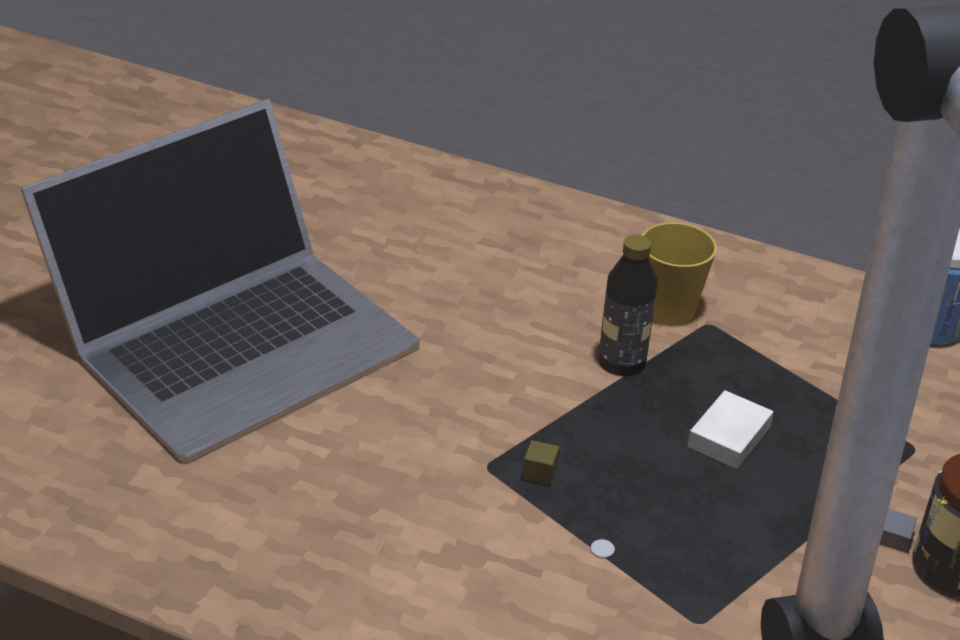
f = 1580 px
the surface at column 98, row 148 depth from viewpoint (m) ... 2.13
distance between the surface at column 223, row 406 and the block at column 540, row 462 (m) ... 0.35
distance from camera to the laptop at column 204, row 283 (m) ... 1.85
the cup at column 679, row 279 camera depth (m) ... 1.82
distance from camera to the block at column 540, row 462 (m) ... 1.64
